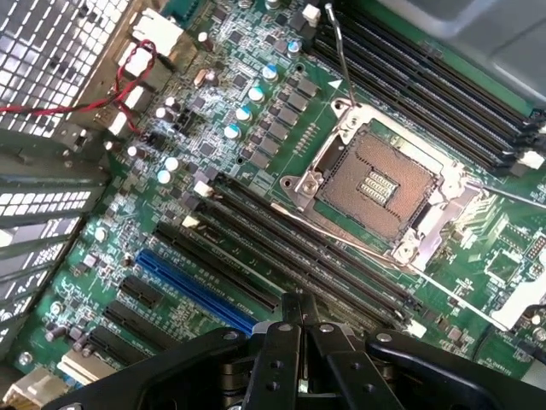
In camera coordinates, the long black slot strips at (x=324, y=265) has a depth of 21 centimeters.
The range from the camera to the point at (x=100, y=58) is 17 centimeters.
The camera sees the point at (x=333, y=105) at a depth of 20 centimeters.
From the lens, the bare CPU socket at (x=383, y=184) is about 20 centimeters away.
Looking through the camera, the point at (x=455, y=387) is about 8 centimeters away.
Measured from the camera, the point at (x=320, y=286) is 21 centimeters away.
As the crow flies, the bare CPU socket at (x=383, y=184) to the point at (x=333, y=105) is 6 centimeters.
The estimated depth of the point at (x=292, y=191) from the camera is 21 centimeters.
